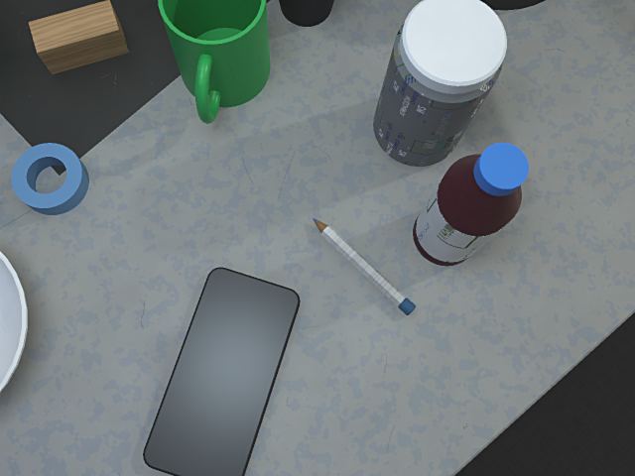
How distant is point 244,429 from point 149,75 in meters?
0.313

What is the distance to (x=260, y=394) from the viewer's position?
0.496 metres

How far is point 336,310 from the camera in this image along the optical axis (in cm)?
52.3

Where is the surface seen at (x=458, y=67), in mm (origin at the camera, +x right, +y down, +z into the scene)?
(92, -111, 422)

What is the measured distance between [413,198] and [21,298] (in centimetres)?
31.6

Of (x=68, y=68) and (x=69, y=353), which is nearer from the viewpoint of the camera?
(x=69, y=353)

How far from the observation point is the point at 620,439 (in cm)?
121.2

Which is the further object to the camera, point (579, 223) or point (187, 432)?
point (579, 223)

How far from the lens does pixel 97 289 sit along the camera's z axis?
1.707 ft

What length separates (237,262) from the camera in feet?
1.739

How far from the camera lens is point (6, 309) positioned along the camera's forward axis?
503 mm

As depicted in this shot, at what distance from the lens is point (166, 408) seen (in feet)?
1.610

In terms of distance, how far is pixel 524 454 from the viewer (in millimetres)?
1199

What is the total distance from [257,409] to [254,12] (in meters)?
0.320

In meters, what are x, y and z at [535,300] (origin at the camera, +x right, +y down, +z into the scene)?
(0.178, 0.052, 0.531)

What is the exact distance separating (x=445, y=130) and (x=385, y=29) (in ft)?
0.523

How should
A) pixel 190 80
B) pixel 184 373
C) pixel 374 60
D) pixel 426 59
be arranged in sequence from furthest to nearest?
1. pixel 374 60
2. pixel 190 80
3. pixel 184 373
4. pixel 426 59

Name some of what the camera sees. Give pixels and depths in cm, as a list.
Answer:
- phone (222, 377): 49.8 cm
- mug (223, 59): 48.9 cm
- bottle (471, 204): 41.6 cm
- jar (438, 78): 42.0 cm
